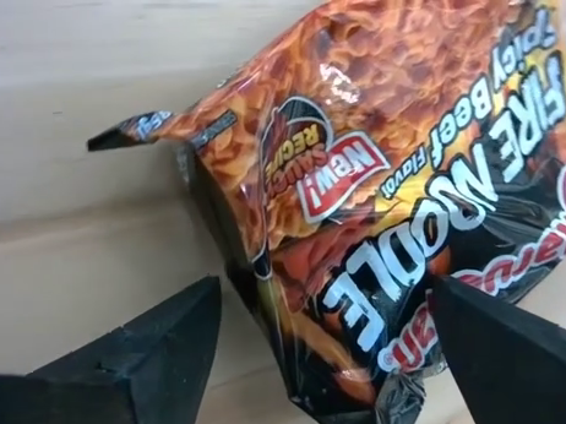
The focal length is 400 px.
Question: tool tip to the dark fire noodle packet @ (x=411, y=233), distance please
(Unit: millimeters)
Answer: About 30 millimeters.

